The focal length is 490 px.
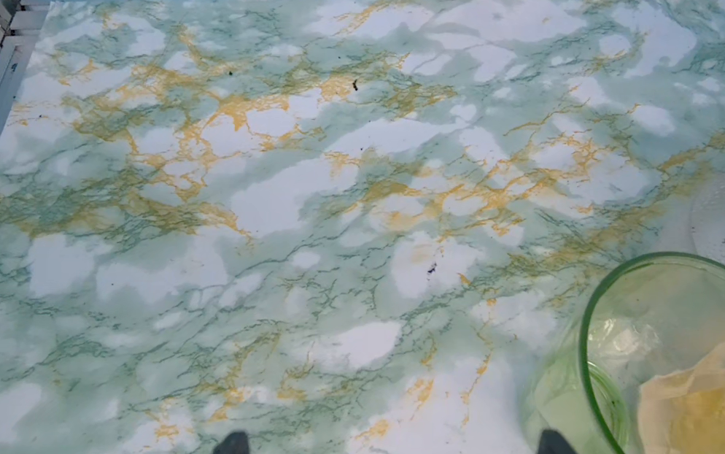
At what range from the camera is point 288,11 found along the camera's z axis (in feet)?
1.394

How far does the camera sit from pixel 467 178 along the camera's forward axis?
0.359 metres

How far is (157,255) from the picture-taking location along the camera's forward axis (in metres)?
0.339

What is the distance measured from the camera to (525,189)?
355mm

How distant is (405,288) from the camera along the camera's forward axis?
0.329 meters

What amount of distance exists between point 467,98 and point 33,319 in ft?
1.101

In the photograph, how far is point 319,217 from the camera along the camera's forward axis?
34.9 cm

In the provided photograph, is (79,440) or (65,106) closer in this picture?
(79,440)

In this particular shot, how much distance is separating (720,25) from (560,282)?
0.960ft

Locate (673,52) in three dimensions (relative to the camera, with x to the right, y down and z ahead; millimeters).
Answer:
(271, -142, 404)

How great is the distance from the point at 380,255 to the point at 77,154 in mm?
237

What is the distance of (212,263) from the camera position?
0.337 meters

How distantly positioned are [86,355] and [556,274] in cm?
30.3

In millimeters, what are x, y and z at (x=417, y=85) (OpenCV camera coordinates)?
(46, -110, 393)

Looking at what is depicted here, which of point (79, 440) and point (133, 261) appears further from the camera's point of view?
point (133, 261)

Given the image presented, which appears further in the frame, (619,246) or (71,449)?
(619,246)

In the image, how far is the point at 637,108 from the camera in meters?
0.382
